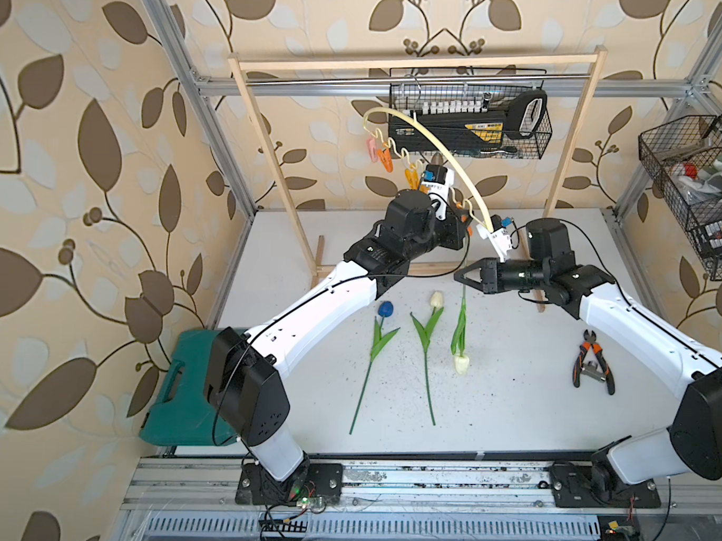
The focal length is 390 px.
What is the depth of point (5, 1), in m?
0.528
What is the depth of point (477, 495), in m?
0.743
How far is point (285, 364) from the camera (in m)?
0.458
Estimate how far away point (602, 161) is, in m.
1.118
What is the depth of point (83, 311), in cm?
65.5
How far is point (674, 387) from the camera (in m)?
0.467
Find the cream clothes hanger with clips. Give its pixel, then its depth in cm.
(464, 202), 71.0 cm
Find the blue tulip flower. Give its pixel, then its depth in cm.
(386, 308), 97.9 cm
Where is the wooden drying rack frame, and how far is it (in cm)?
(599, 53), 62.5 cm
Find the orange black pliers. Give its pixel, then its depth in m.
(589, 338), 0.949 m
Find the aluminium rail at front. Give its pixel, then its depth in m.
(157, 486), 0.766 m
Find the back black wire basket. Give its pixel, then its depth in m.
(448, 113), 0.845 m
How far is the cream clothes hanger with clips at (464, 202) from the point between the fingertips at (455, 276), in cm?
15.8
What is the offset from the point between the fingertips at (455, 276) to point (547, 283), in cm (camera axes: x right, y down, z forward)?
13.5, 0.2, -14.6
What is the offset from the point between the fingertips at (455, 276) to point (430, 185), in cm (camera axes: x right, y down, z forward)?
-5.4, -16.4, -11.3
